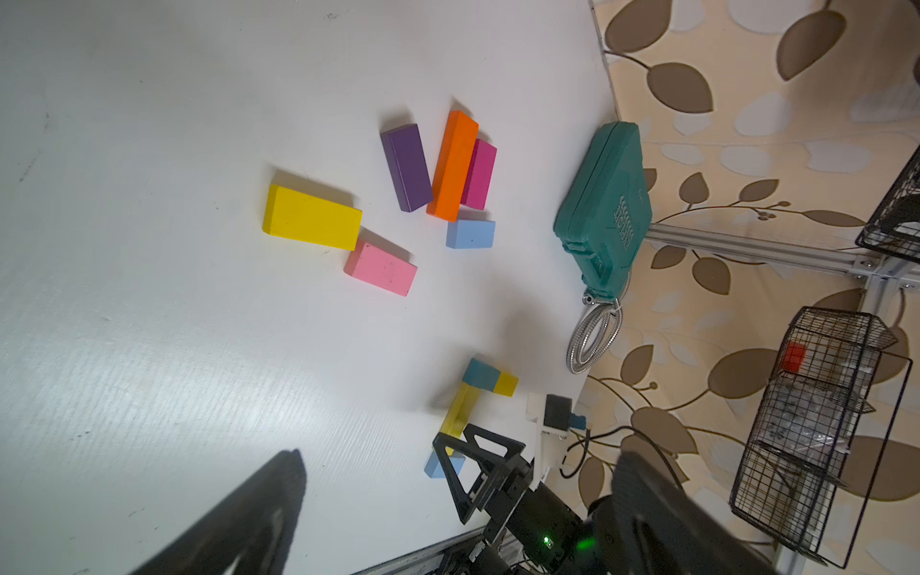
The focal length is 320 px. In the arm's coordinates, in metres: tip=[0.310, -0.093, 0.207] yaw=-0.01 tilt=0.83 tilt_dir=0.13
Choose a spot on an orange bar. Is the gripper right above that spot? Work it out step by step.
Orange bar: at (461, 132)
Where the gripper would land: (251, 293)
Error right in the picture ≈ 0.183 m
Error up in the picture ≈ 0.098 m
Picture right, in the arm's axes = (cos(yaw), sin(yaw)) = (cos(-0.01), sin(-0.01)) = (1.000, -0.010)
Picture up, in the arm's axes = (-sin(yaw), cos(yaw)) = (0.010, 1.000)
Move = error right × picture right + error up × picture up = 0.183 × (1.000, -0.010) + 0.098 × (0.010, 1.000) = (0.184, 0.096) m
New position = tip + move = (0.310, -0.093) + (0.184, 0.096) = (0.494, 0.003) m
Distance to move = √(0.184² + 0.096²) = 0.208 m
Lined up (within 0.02 m)? 0.208 ≥ 0.02, so no
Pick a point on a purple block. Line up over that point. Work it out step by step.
Purple block: at (404, 150)
Where the gripper would land: (251, 293)
Error right in the picture ≈ 0.120 m
Error up in the picture ≈ 0.084 m
Picture right, in the arm's axes = (cos(yaw), sin(yaw)) = (cos(-0.01), sin(-0.01)) = (1.000, -0.010)
Picture up, in the arm's axes = (-sin(yaw), cos(yaw)) = (0.010, 1.000)
Move = error right × picture right + error up × picture up = 0.120 × (1.000, -0.010) + 0.084 × (0.010, 1.000) = (0.121, 0.083) m
New position = tip + move = (0.310, -0.093) + (0.121, 0.083) = (0.431, -0.010) m
Distance to move = √(0.121² + 0.083²) = 0.147 m
Lined up before the move (within 0.02 m)? 0.147 ≥ 0.02, so no
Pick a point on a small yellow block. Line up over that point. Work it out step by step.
Small yellow block: at (304, 218)
Where the gripper would land: (251, 293)
Error right in the picture ≈ 0.037 m
Error up in the picture ≈ 0.044 m
Picture right, in the arm's axes = (cos(yaw), sin(yaw)) = (cos(-0.01), sin(-0.01)) = (1.000, -0.010)
Picture up, in the arm's axes = (-sin(yaw), cos(yaw)) = (0.010, 1.000)
Move = error right × picture right + error up × picture up = 0.037 × (1.000, -0.010) + 0.044 × (0.010, 1.000) = (0.037, 0.044) m
New position = tip + move = (0.310, -0.093) + (0.037, 0.044) = (0.347, -0.049) m
Distance to move = √(0.037² + 0.044²) = 0.057 m
Lined up before the move (within 0.02 m)? 0.057 ≥ 0.02, so no
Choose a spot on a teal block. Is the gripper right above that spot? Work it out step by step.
Teal block: at (480, 376)
Where the gripper would land: (251, 293)
Error right in the picture ≈ 0.221 m
Error up in the picture ≈ -0.170 m
Picture right, in the arm's axes = (cos(yaw), sin(yaw)) = (cos(-0.01), sin(-0.01)) = (1.000, -0.010)
Picture up, in the arm's axes = (-sin(yaw), cos(yaw)) = (0.010, 1.000)
Move = error right × picture right + error up × picture up = 0.221 × (1.000, -0.010) + (-0.170) × (0.010, 1.000) = (0.219, -0.172) m
New position = tip + move = (0.310, -0.093) + (0.219, -0.172) = (0.529, -0.265) m
Distance to move = √(0.219² + (-0.172)²) = 0.278 m
Lined up (within 0.02 m)? 0.278 ≥ 0.02, so no
